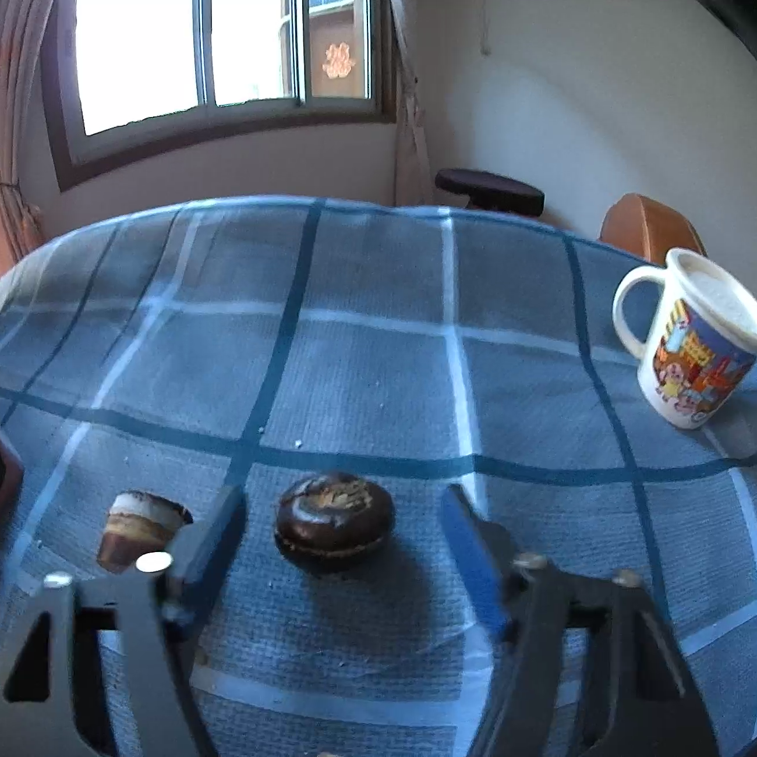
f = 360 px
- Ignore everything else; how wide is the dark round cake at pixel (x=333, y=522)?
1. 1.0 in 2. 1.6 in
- 2
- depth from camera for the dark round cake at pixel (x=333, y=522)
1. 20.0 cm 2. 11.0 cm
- 2
